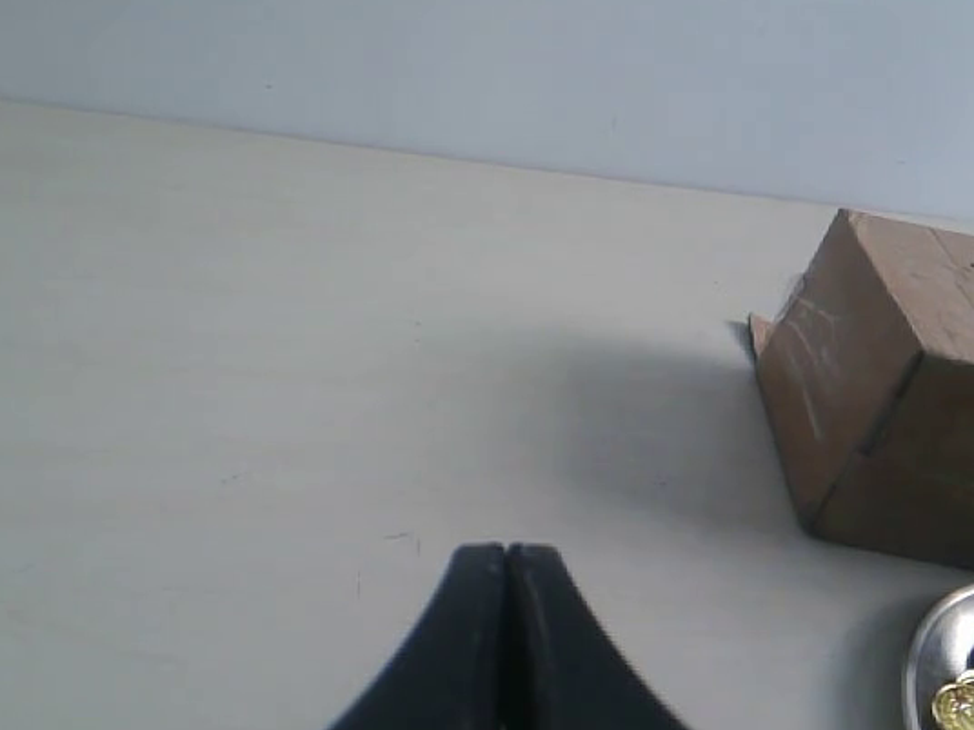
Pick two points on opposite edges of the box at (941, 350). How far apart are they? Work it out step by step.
Actual size: about 16.2 cm
Edge pixels: (901, 553), (964, 236)
Size in the image = sqrt((964 - 901)^2 + (553 - 236)^2) = 323 px
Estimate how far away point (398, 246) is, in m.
0.550
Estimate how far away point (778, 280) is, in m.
0.616
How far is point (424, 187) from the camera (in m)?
0.628
